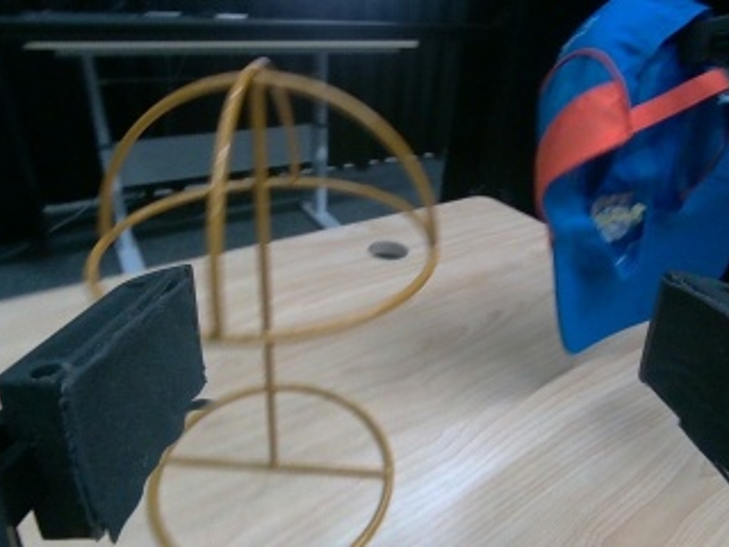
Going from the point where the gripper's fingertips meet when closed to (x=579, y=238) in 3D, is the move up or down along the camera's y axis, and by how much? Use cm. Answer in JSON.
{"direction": "up", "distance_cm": 3.1}

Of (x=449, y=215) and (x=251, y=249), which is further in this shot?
(x=449, y=215)

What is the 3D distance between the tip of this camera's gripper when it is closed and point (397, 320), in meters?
0.384

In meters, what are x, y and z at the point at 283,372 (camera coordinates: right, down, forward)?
(-0.069, 0.084, 0.423)

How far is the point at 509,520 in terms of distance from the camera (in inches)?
12.33

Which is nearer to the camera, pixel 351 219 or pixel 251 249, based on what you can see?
pixel 251 249

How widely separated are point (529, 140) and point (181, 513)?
4.930ft

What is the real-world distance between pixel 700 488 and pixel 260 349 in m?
0.356

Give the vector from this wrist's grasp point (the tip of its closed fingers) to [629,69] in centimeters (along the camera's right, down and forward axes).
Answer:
(14.2, -12.6, 16.9)

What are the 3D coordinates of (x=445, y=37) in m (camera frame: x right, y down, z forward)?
(0.237, -0.689, 1.436)

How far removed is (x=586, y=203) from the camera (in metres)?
0.333

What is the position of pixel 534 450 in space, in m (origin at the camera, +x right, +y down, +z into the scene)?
(0.126, 0.131, 0.363)

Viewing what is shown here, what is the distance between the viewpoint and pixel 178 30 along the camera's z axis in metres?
1.045

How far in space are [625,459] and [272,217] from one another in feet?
6.043

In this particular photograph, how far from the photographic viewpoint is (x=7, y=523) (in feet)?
0.172

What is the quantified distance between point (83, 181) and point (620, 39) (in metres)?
1.905

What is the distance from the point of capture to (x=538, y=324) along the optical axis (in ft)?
1.636

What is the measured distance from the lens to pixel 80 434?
2.41 inches

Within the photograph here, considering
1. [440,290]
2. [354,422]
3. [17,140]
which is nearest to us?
[354,422]

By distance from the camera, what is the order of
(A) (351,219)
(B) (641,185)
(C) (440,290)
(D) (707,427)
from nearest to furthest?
(D) (707,427) < (B) (641,185) < (C) (440,290) < (A) (351,219)

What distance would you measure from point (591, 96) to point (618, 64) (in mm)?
23

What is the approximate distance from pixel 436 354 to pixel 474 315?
0.266 ft

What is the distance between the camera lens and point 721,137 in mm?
317

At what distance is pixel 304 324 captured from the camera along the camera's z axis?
0.480 m

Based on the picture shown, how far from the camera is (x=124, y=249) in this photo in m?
1.709

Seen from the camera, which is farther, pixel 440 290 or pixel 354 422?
pixel 440 290

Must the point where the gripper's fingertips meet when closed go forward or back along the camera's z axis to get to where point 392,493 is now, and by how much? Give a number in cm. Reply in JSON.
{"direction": "forward", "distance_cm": 21.3}
